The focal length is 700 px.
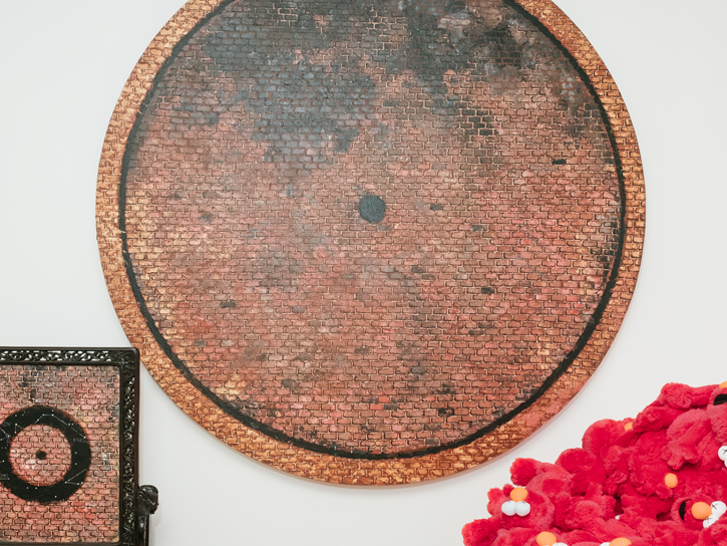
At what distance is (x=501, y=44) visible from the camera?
205 cm

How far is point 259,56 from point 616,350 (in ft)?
4.42

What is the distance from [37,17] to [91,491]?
1.35 meters

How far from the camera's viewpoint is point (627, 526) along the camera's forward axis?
154 centimetres

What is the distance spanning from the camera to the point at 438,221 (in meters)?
2.02

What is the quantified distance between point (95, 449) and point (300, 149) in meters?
1.00

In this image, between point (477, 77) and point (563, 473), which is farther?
point (477, 77)

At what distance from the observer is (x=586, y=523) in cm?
154

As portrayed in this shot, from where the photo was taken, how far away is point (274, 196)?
2.03m

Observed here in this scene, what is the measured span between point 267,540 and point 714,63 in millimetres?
1937

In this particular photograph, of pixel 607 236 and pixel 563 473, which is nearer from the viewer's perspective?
pixel 563 473

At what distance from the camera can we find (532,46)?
6.72 ft

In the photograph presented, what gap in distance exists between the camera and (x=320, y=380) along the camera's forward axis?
1.99 metres

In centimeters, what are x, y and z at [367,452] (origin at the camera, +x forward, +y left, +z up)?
(198, -1, -51)

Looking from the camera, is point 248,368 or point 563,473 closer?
point 563,473

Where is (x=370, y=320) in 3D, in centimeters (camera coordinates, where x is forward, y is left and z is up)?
(200, -2, -14)

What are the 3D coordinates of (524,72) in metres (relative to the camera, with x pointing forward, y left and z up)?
(2.04, -0.47, 0.58)

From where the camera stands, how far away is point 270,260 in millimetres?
2015

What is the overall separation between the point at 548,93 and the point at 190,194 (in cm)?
107

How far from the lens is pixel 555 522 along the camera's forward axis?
1.59 metres

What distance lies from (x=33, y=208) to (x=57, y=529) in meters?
0.90
